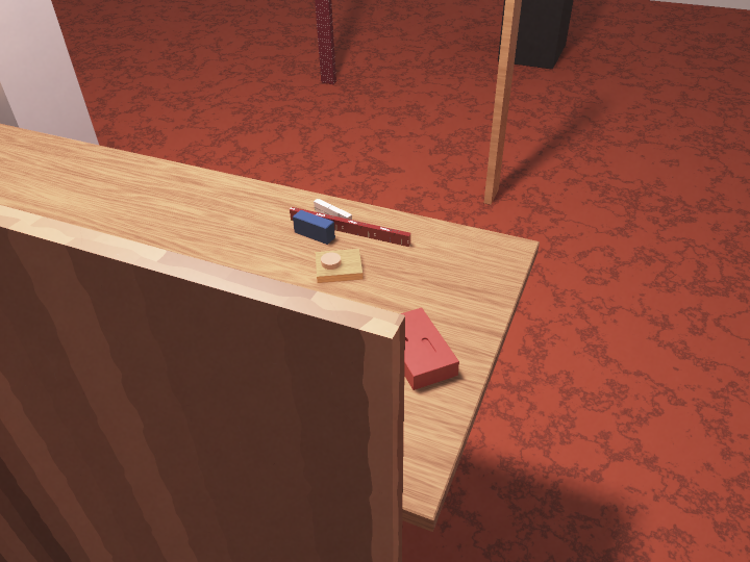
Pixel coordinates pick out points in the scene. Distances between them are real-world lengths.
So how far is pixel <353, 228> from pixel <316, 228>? ~70 millimetres
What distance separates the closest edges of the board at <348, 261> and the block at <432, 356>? ~130 millimetres
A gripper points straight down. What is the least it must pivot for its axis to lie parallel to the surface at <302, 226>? ~1°
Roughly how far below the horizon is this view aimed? ~40°
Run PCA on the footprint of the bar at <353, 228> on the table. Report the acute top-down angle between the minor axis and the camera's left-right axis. ~67°
